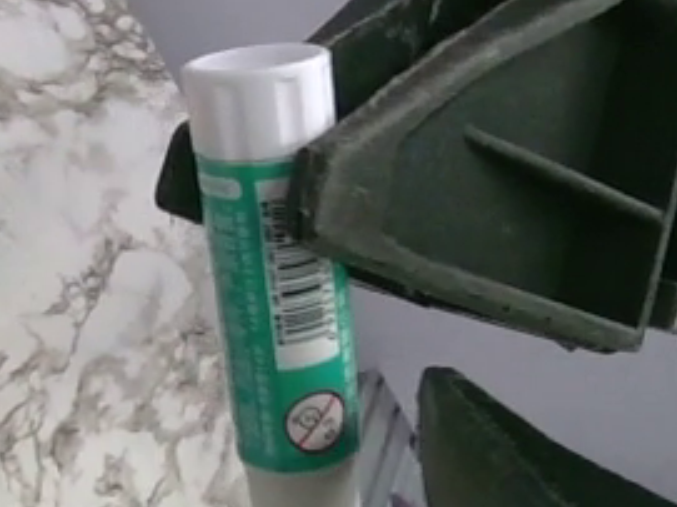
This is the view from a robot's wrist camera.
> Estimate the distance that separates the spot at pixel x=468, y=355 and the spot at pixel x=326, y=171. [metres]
0.668
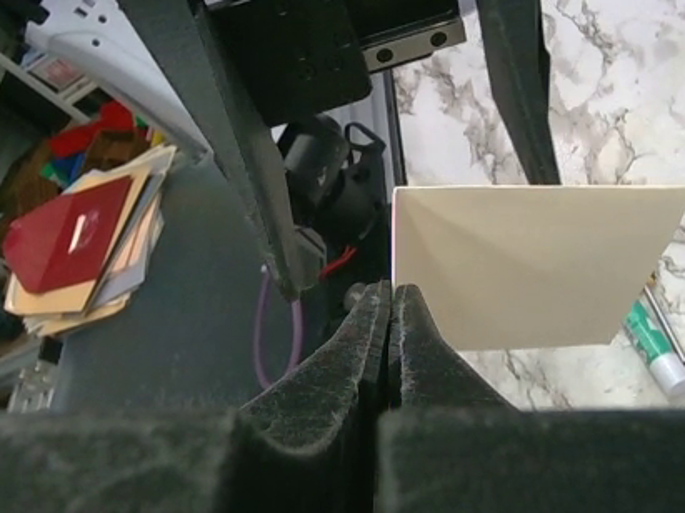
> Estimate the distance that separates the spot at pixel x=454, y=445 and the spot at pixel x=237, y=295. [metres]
0.709
